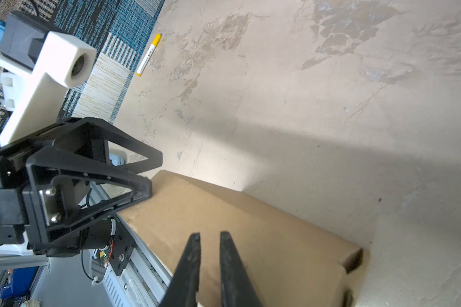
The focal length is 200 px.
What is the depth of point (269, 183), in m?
0.280
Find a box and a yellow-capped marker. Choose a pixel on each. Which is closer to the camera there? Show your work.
Box: pixel (306, 268), depth ~ 9.6 cm
Yellow-capped marker: pixel (158, 36), depth ~ 63.4 cm
Comparison: 9.6 < 63.4
Closer to the camera: box
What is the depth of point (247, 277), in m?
0.068
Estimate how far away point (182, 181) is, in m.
0.166
